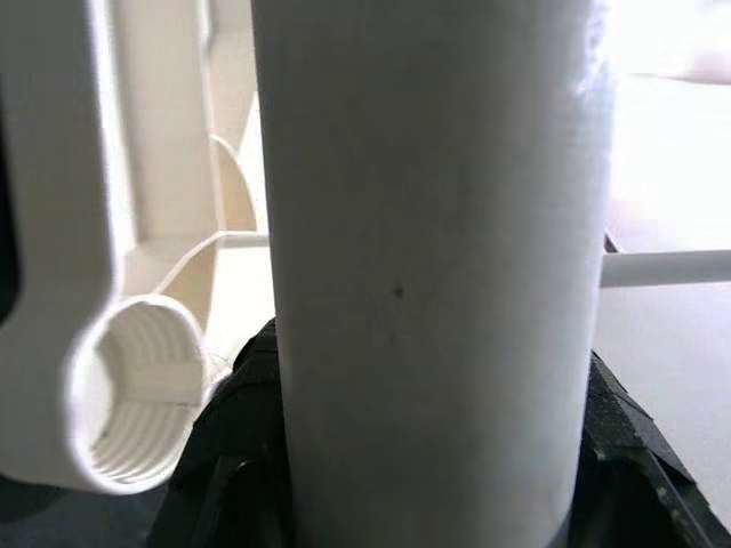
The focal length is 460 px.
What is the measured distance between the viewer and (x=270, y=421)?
0.204 ft

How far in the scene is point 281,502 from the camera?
0.202ft

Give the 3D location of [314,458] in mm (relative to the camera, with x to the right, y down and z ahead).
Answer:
(-6, 24, 58)

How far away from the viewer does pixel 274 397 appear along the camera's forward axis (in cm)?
6.6

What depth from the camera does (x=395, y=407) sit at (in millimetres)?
53

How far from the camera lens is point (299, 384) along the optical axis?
0.186ft

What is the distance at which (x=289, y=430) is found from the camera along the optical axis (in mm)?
60

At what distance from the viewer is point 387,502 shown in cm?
5.5

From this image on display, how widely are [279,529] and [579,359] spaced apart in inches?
1.77

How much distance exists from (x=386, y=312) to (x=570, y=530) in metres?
0.040

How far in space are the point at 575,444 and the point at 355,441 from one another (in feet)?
0.090

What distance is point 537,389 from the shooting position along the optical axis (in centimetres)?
5.3

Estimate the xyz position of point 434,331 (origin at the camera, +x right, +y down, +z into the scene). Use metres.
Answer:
(0.008, 0.007, 0.051)

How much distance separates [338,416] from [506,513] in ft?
0.076

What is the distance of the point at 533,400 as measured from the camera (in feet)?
0.174

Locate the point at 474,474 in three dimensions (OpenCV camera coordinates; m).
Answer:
(0.013, 0.024, 0.053)

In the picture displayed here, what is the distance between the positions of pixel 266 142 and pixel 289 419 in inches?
1.39
